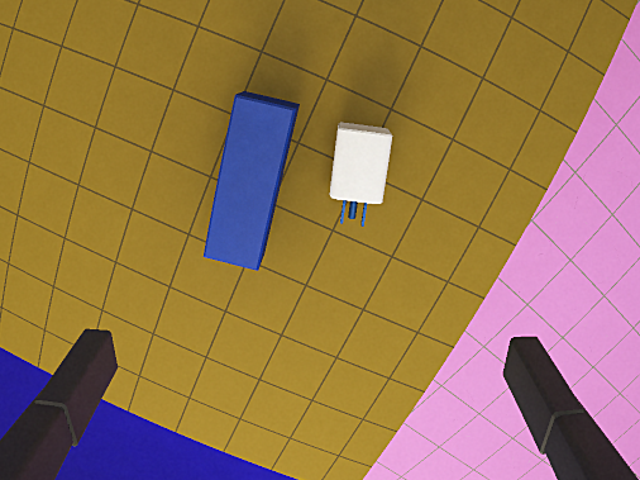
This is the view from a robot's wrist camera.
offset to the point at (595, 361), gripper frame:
22.0 cm to the right / 15.1 cm down / 20.6 cm forward
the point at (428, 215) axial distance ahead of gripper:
21.6 cm
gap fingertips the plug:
19.3 cm
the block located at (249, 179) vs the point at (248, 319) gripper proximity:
the block located at (249, 179)
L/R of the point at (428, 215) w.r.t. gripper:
right
